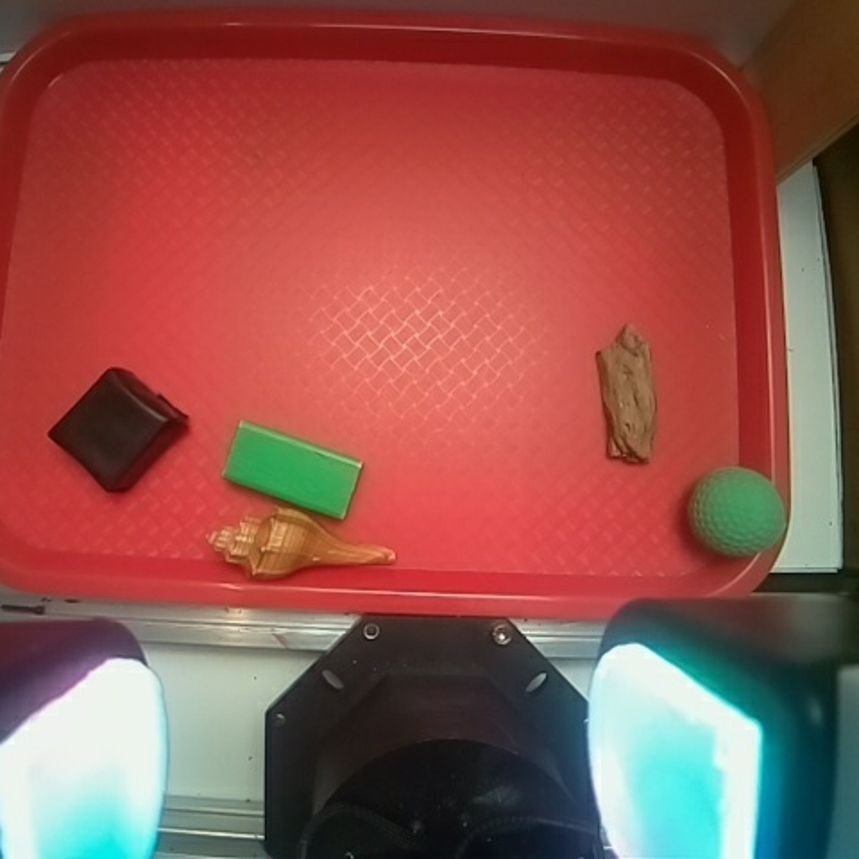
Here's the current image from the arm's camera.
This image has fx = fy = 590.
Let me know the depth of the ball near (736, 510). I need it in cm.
The camera is 26.4cm from the ball near (736, 510).
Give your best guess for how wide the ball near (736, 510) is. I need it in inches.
Best guess: 1.7in.
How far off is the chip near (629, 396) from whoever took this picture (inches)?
Around 11.5in.
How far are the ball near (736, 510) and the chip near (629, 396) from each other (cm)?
That's roughly 7.2cm.
